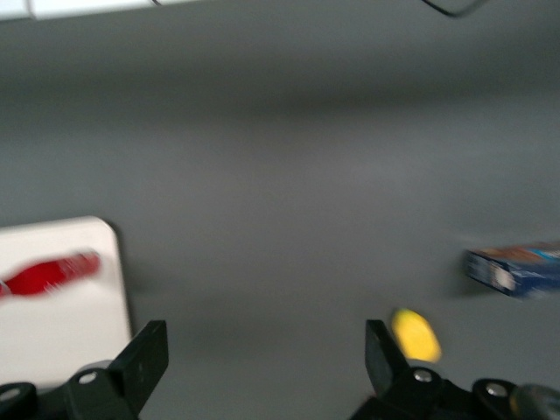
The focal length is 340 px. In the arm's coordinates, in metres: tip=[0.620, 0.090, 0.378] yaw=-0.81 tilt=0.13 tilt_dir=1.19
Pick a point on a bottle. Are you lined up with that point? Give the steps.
Bottle: at (47, 275)
Going straight down, the gripper lands at: (293, 242)
Offset right in the image ≈ -0.305 m
Offset up in the image ≈ -0.024 m
Image right, in the arm's axes = (cos(yaw), sin(yaw)) = (cos(-0.81), sin(-0.81)) = (0.689, -0.724)
Image up, in the arm's axes = (-sin(yaw), cos(yaw)) = (0.724, 0.689)
Move = offset right * image right + offset up * image up = -0.305 * (0.689, -0.724) + (-0.024) * (0.724, 0.689) = (-0.228, 0.204) m
New position = tip + move = (0.620, 0.090) + (-0.228, 0.204) = (0.392, 0.294) m
Distance to move = sqrt((-0.228)^2 + 0.204^2) = 0.306 m
Lined up (within 0.02 m)? 0.306 >= 0.02, so no
